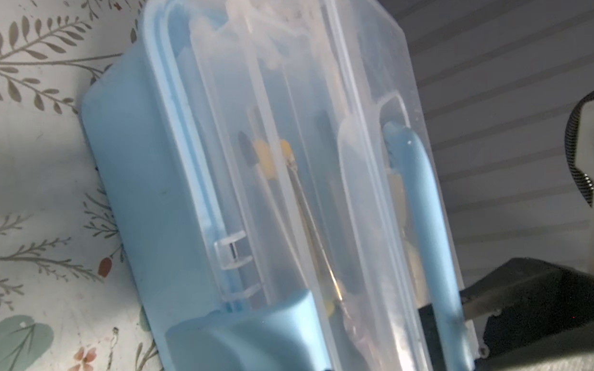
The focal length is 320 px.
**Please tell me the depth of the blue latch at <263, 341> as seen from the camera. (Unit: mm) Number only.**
87

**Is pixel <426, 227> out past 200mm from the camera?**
no

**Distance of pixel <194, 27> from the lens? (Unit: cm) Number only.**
10.3

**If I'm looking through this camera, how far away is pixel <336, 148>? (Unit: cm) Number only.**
9.4

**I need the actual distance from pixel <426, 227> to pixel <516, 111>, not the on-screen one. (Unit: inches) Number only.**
22.3

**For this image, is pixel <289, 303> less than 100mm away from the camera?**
yes

